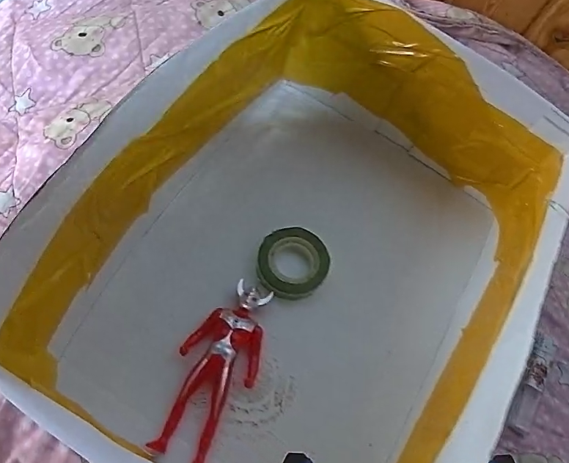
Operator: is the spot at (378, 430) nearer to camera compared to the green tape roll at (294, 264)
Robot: yes
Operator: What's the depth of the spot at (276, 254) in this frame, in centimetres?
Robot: about 29.8cm
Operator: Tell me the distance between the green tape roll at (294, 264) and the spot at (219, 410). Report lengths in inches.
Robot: about 4.2in
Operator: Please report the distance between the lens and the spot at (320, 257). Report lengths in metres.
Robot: about 0.297m
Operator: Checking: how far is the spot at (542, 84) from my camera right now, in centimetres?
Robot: about 38.8cm
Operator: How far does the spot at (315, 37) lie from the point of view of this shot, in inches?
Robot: about 12.8in
